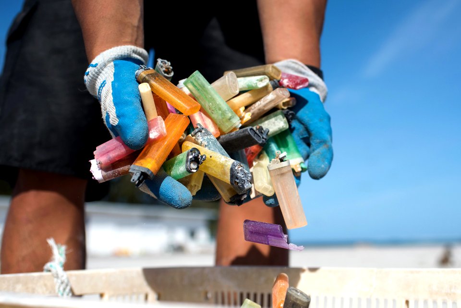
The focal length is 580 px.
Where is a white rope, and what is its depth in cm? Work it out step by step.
Pixel: (58, 269)
Edge pixels: (52, 238), (64, 297)
Span in pixels = sqrt((64 - 52)^2 + (297 - 238)^2) = 60 px
True span ≈ 6.7 cm
Distance = focal length * true span / span in pixels = 580 * 6.7 / 60 = 64.8 cm
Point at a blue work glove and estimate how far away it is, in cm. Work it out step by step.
Pixel: (128, 112)
Edge pixels: (103, 53), (175, 207)
Span in pixels = sqrt((175 - 103)^2 + (207 - 53)^2) = 170 px
True span ≈ 15.4 cm
Distance = focal length * true span / span in pixels = 580 * 15.4 / 170 = 52.5 cm
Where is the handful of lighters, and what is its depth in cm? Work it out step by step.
Pixel: (215, 136)
Edge pixels: (98, 146), (294, 142)
Span in pixels = sqrt((294 - 98)^2 + (146 - 142)^2) = 196 px
True span ≈ 19.0 cm
Distance = focal length * true span / span in pixels = 580 * 19.0 / 196 = 56.2 cm
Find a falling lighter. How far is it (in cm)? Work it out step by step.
Pixel: (286, 192)
Edge pixels: (277, 152), (297, 226)
Span in pixels = sqrt((297 - 277)^2 + (226 - 152)^2) = 77 px
True span ≈ 7.4 cm
Distance = focal length * true span / span in pixels = 580 * 7.4 / 77 = 55.7 cm
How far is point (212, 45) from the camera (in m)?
0.814
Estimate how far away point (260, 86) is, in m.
0.600
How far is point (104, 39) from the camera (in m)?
0.577
